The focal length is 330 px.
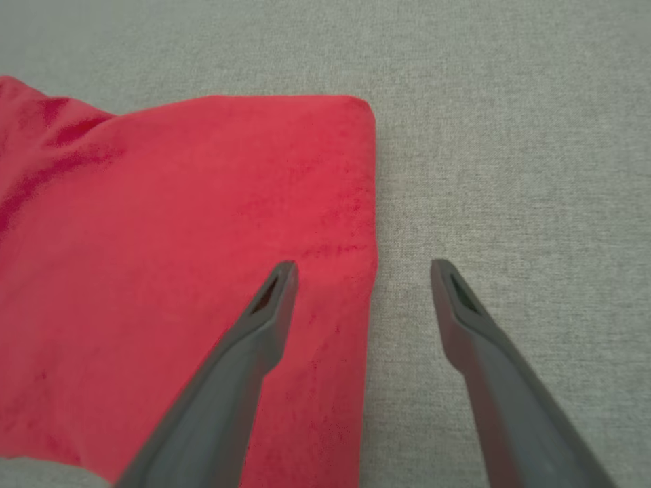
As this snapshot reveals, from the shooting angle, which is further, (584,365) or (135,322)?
(135,322)

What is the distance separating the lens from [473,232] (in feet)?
0.489

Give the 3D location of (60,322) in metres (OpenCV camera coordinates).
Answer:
(-0.117, 0.035, 0.153)

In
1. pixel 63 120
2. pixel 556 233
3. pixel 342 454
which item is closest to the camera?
pixel 342 454

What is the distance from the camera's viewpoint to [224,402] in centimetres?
6.6

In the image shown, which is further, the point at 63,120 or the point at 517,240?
the point at 63,120

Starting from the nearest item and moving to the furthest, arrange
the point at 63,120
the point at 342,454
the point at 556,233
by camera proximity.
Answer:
the point at 342,454 < the point at 556,233 < the point at 63,120

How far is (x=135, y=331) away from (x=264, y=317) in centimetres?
8.7

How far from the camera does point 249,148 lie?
14.8 cm

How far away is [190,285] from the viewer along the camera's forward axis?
5.55 inches

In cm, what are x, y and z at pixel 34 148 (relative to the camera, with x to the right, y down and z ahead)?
(-13.9, -4.6, 16.5)

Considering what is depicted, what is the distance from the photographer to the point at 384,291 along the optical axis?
149 millimetres

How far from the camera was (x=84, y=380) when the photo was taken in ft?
0.469

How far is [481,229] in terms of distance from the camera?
0.488 feet

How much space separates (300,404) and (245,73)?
0.651 ft

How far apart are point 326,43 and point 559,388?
0.227 meters

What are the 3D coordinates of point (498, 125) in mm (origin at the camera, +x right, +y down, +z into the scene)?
(89, -62, 166)

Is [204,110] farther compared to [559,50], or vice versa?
[559,50]

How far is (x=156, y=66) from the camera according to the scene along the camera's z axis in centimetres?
24.1

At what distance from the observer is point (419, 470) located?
126 millimetres

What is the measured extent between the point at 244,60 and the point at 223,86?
0.96 inches

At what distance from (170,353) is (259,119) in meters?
0.105

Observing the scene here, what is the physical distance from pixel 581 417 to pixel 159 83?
295mm
